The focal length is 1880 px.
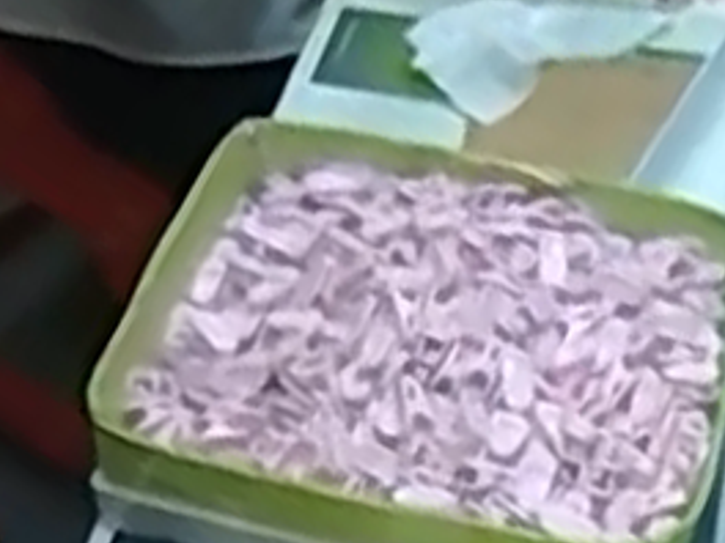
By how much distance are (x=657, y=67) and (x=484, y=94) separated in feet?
0.285

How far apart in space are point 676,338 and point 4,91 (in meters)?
0.737

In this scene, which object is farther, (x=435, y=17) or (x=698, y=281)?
(x=435, y=17)

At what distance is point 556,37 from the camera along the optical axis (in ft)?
3.050

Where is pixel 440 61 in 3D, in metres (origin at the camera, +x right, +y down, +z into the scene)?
(0.039, -0.105, 0.933)

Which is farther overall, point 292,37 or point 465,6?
point 292,37

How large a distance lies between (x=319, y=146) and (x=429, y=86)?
11.1 centimetres

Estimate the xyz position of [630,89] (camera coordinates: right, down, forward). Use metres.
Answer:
(0.131, -0.089, 0.913)

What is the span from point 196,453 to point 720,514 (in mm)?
213

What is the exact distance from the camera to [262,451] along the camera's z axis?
732 mm

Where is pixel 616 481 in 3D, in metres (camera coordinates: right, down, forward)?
(0.095, 0.079, 0.706)

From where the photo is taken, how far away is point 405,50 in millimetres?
950

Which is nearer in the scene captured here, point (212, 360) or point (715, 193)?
point (212, 360)

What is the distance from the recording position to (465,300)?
73.9 centimetres

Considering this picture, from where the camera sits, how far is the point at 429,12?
3.196ft

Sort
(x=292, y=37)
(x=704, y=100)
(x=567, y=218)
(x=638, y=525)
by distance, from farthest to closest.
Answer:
(x=292, y=37), (x=704, y=100), (x=567, y=218), (x=638, y=525)

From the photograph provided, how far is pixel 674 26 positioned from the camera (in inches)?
37.74

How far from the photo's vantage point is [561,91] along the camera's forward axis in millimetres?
922

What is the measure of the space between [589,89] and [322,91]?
132mm

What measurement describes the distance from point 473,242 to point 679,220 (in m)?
0.092

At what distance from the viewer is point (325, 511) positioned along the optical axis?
2.324 feet

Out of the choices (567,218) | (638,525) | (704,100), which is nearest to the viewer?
(638,525)

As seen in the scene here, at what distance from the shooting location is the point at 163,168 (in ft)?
4.019
